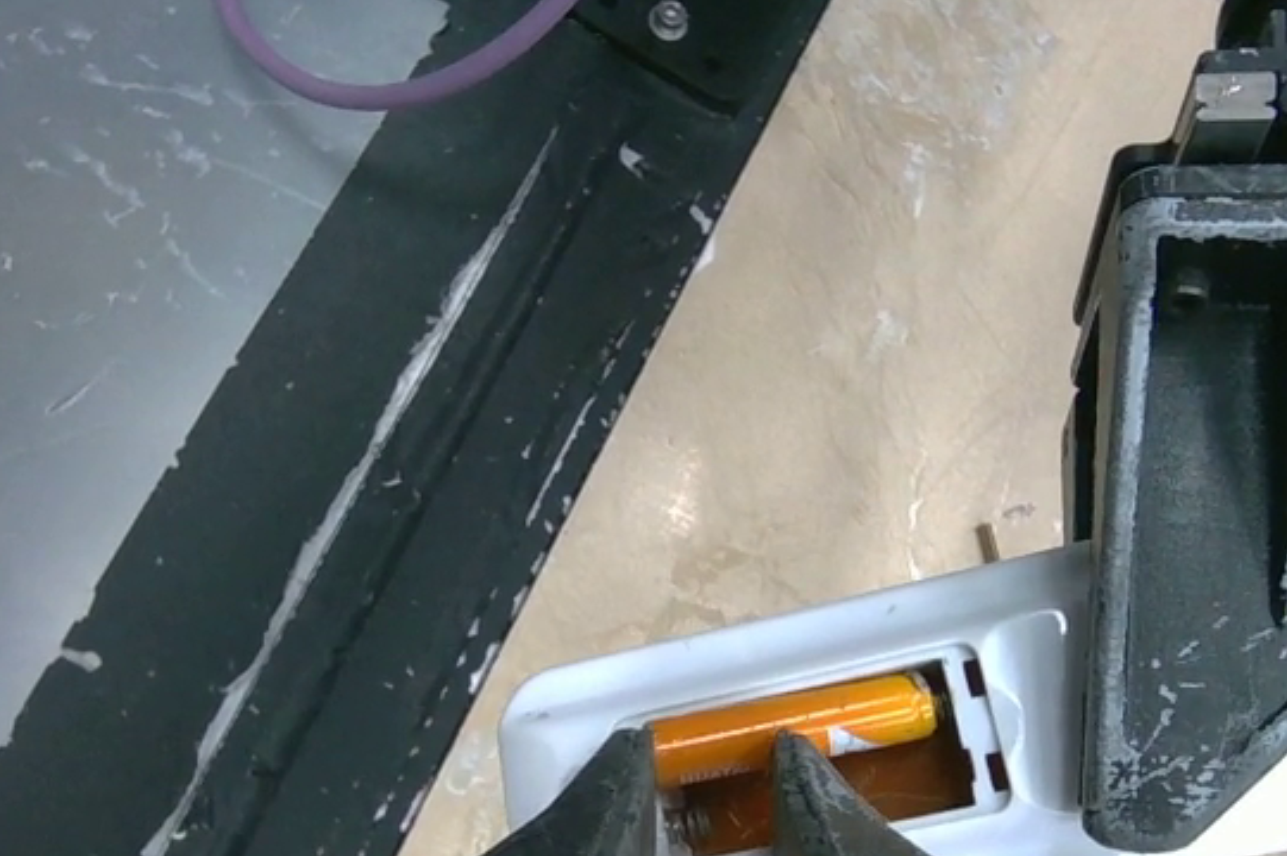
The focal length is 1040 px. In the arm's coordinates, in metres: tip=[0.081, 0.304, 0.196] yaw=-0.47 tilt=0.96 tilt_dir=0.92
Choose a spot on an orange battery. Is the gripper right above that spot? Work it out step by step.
Orange battery: pixel (862, 714)
Going straight down, the gripper lands at: (713, 754)
Error right in the picture ~ 0.021 m
Error up in the picture ~ 0.006 m
Picture right, in the arm's axes = (cos(yaw), sin(yaw)) = (cos(-0.47), sin(-0.47)) = (0.892, -0.453)
Picture up, in the arm's axes = (-sin(yaw), cos(yaw)) = (0.453, 0.892)
Move = error right * picture right + error up * picture up = 0.021 * (0.892, -0.453) + 0.006 * (0.453, 0.892) = (0.021, -0.004) m
New position = tip + move = (0.081, 0.304) + (0.021, -0.004) = (0.102, 0.300) m
Distance to move = sqrt(0.021**2 + (-0.004)**2) = 0.021 m
Lined up (within 0.02 m)? 0.021 >= 0.02, so no
